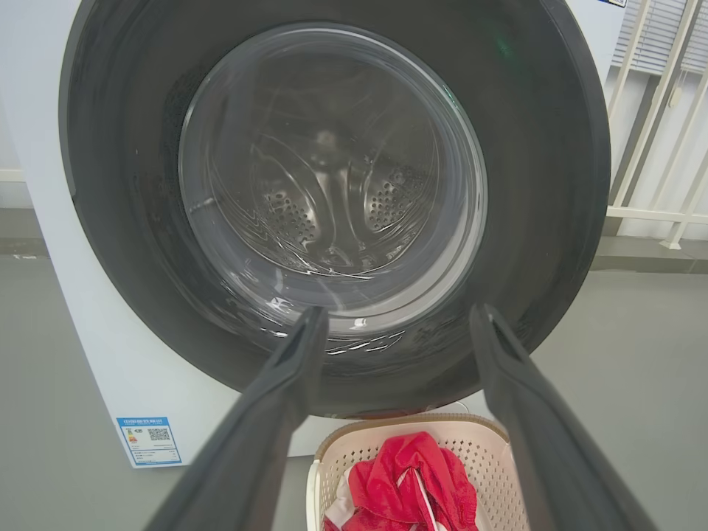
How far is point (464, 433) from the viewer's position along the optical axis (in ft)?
1.710

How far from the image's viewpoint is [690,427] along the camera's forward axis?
2.162ft

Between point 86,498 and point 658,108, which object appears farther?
point 658,108

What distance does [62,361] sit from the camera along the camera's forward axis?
79.4 cm

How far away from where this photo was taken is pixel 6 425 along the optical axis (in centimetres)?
65.9

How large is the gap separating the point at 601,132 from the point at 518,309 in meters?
0.176

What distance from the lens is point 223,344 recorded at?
0.431 m

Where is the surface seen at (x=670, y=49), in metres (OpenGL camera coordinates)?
(1.023, 0.707, -0.994)

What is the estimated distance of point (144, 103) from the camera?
32.8 cm

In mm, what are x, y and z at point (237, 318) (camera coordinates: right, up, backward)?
(-132, -61, -430)

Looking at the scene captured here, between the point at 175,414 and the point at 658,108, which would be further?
the point at 658,108

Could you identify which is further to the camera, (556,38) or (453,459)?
(453,459)

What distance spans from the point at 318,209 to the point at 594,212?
0.294 m

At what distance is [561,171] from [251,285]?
356 mm

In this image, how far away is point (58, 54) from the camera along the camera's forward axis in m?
0.317

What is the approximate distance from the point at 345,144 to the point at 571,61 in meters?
0.237

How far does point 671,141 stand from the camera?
1154 mm
